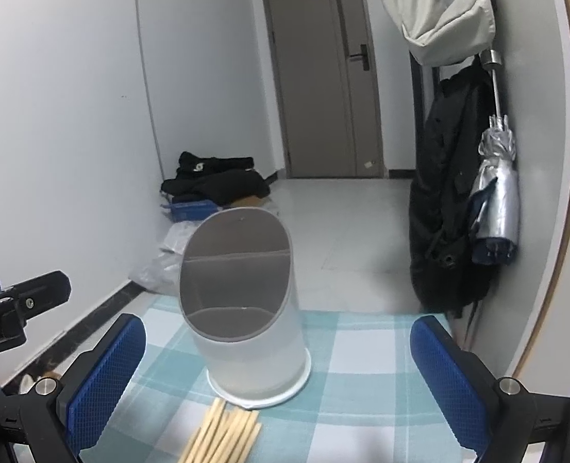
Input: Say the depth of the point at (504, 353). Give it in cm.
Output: About 40cm.
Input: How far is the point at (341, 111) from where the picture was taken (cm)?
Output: Estimated at 241cm.
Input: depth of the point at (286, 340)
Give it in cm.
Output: Maybe 27cm.
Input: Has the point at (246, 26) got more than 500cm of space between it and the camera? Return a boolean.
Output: False
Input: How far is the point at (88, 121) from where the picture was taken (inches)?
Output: It's about 40in away.
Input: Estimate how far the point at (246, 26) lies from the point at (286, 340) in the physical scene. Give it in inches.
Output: I get 99in.
